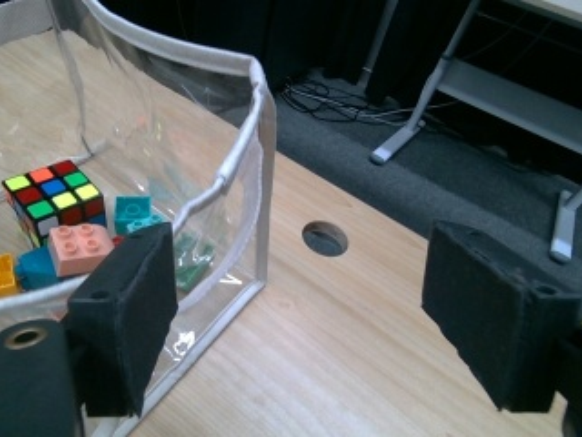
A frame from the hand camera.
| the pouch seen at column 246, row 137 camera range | 0.162 meters |
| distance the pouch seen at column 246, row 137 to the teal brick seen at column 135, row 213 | 0.226 meters |
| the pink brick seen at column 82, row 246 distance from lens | 0.285 meters |
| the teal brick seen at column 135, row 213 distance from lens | 0.350 meters |
